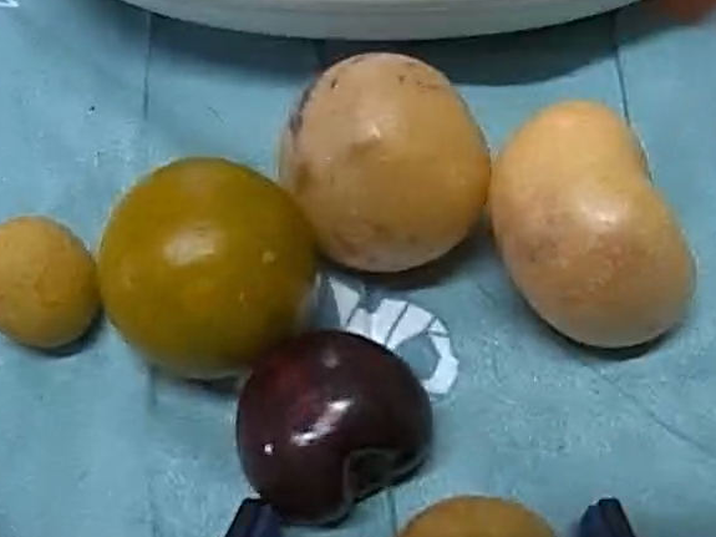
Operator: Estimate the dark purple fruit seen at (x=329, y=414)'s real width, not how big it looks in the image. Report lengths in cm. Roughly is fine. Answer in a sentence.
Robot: The real width of the dark purple fruit seen at (x=329, y=414) is roughly 3 centimeters.
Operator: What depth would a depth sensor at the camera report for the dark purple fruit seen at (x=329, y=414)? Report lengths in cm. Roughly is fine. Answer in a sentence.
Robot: The range from the camera to the dark purple fruit seen at (x=329, y=414) is 11 centimeters.
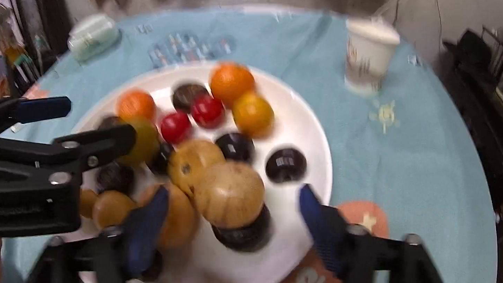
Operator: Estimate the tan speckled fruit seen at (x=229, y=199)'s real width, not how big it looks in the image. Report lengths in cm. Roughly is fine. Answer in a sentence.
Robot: The real width of the tan speckled fruit seen at (x=229, y=199) is roughly 4 centimeters.
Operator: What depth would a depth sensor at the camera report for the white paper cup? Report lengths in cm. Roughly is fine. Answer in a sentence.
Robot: The range from the camera to the white paper cup is 18 centimeters.
